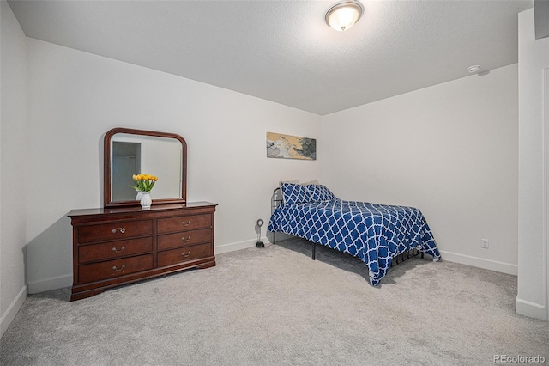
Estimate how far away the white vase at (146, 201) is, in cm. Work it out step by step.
Edge pixels: (146, 192), (146, 208)
True span ≈ 19.9 cm
Span in the image = 208 − 192 = 16 px
Focal length ≈ 230 px
Distance = focal length × true span ÷ span in the image = 230 × 19.9 ÷ 16 = 286.1 cm
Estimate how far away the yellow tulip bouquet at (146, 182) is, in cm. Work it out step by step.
Edge pixels: (132, 178), (158, 178)
True span ≈ 30.8 cm
Span in the image = 158 − 132 = 26 px
Distance = focal length × true span ÷ span in the image = 230 × 30.8 ÷ 26 = 272.5 cm
